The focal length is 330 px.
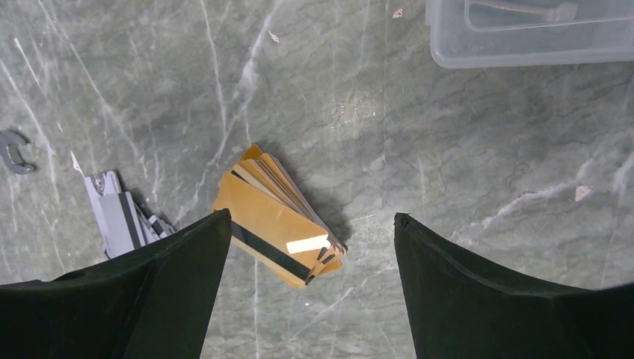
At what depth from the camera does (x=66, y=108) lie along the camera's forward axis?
0.303 m

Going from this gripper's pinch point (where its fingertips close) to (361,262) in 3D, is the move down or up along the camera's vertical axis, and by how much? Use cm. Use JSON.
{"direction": "down", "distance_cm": 4.1}

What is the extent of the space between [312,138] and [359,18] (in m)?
0.078

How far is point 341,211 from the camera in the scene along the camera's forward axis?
0.739 feet

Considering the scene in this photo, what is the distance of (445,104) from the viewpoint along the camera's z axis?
0.178m

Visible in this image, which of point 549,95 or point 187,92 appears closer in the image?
point 549,95

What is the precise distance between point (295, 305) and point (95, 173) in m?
0.236

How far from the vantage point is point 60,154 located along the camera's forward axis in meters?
0.330

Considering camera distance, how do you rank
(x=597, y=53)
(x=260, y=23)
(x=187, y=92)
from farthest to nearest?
(x=187, y=92) > (x=260, y=23) > (x=597, y=53)

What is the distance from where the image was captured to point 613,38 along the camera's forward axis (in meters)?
0.113

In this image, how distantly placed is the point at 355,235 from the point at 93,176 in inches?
10.60

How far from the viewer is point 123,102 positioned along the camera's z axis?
272 mm

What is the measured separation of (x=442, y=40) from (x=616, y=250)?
14.7 cm

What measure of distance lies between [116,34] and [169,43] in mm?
54

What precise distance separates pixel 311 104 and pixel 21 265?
0.507m

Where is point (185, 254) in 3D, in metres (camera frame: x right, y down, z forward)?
(-0.043, 0.024, 0.102)

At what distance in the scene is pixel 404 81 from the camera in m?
0.183

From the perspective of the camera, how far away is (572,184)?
0.549 feet

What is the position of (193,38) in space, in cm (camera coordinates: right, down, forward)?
(-9.1, -9.8, 22.6)

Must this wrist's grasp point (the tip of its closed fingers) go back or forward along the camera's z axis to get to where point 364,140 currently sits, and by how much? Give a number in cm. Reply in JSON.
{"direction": "forward", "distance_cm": 5.4}

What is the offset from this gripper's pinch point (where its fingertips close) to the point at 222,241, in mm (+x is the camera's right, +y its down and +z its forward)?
(-37, 9, -11)

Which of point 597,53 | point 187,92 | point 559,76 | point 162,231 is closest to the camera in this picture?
point 597,53

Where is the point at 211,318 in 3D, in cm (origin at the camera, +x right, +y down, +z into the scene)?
(-11.0, 14.0, 32.0)

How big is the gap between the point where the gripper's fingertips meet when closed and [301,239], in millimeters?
74

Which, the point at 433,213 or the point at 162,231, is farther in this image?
the point at 162,231

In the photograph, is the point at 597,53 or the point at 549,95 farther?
the point at 549,95

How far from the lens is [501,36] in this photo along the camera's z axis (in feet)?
0.404
